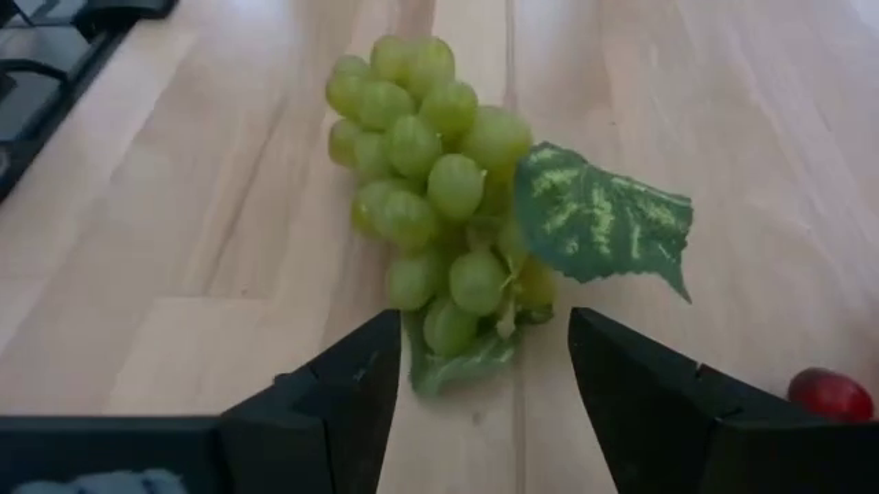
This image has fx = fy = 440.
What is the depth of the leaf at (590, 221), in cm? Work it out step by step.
Physical size ≈ 4.5 cm
Edges: (515, 191), (680, 258)
Size in the image = √((680 − 515)² + (258 − 191)²) = 178 px
Distance = focal length × physical size / size in the image = 440 × 4.5 / 178 = 11.1 cm
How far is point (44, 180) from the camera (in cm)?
20.4
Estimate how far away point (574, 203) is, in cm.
11.1
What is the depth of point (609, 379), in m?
0.09
